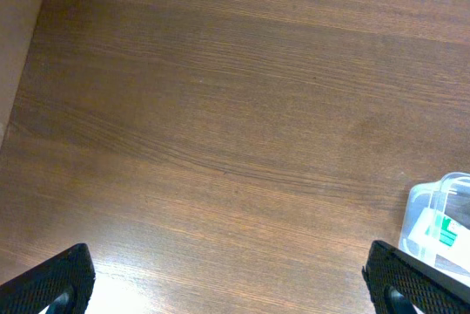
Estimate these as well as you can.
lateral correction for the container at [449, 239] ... Right.
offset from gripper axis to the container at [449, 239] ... Right: 29 centimetres, then down: 19 centimetres.
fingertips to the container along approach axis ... 22 centimetres.
